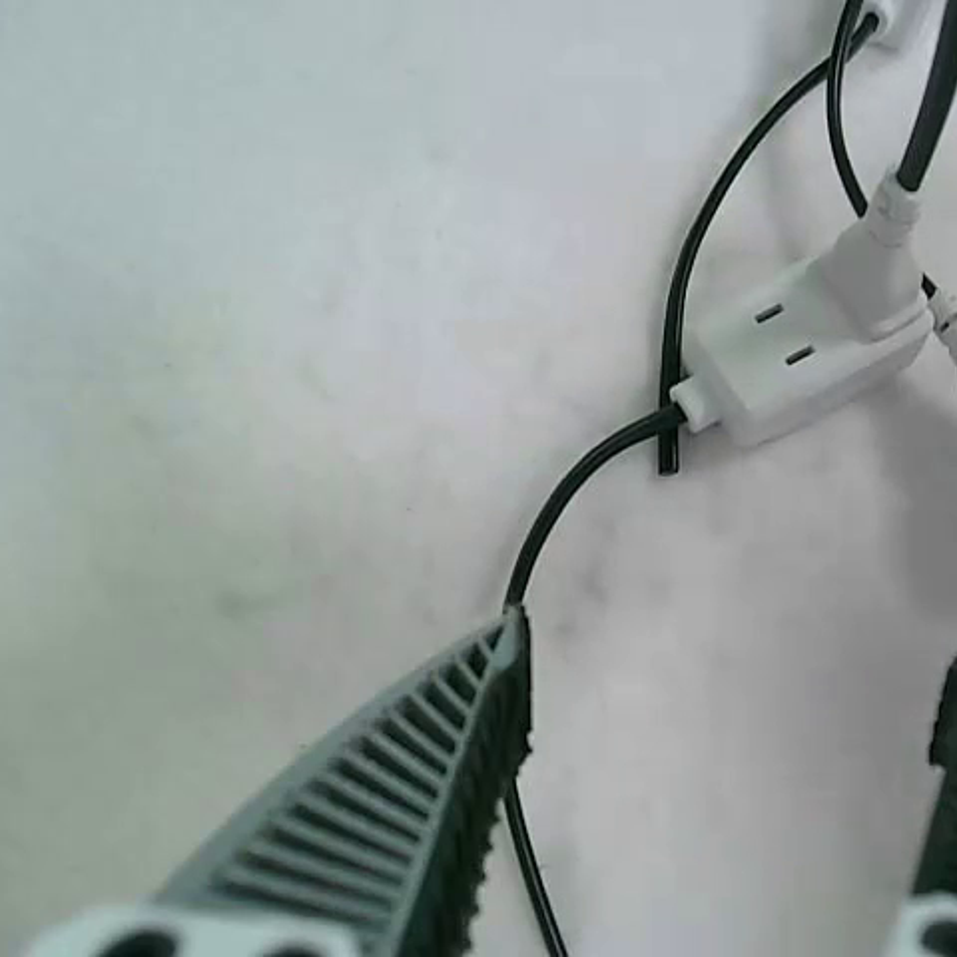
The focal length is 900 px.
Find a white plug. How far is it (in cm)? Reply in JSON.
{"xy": [836, 323], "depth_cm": 18.9}
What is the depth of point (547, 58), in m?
0.241
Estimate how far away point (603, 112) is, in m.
0.234
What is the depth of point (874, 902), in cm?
17.4
